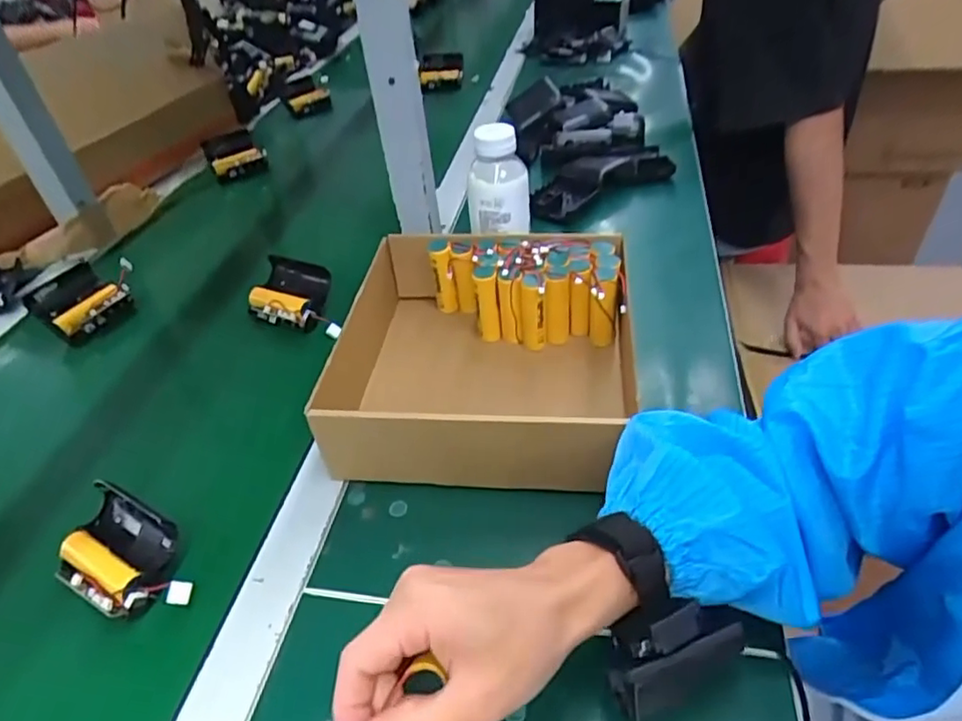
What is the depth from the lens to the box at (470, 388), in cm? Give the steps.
Edge pixels: (309, 396), (637, 394)
Physical size across the view ~ 27.2 cm
Size in pixels = sqrt((637 - 309)**2 + (396 - 394)**2) = 328 px
Focal length ~ 610 px
Depth = focal length * physical size / size in pixels = 610 * 27.2 / 328 = 50.6 cm
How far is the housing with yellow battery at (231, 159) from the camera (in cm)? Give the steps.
Edge pixels: (208, 164), (263, 147)
Physical size across the view ~ 8.8 cm
Size in pixels = sqrt((263 - 208)**2 + (164 - 147)**2) = 58 px
Depth = focal length * physical size / size in pixels = 610 * 8.8 / 58 = 92.6 cm
